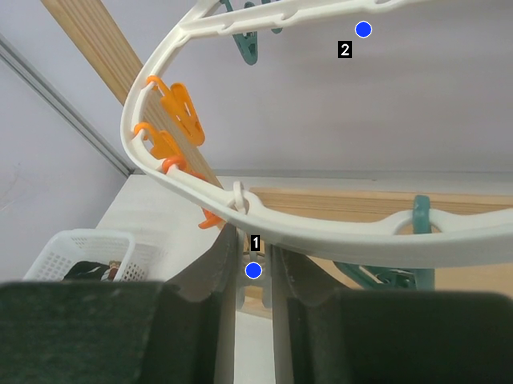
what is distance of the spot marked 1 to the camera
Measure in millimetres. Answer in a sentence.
In camera coordinates, the spot marked 1 has a depth of 130 mm.
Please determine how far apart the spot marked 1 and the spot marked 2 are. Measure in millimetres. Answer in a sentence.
The distance of the spot marked 1 from the spot marked 2 is about 410 mm.
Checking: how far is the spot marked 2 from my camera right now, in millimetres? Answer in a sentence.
From where the picture was taken, the spot marked 2 is about 417 mm away.
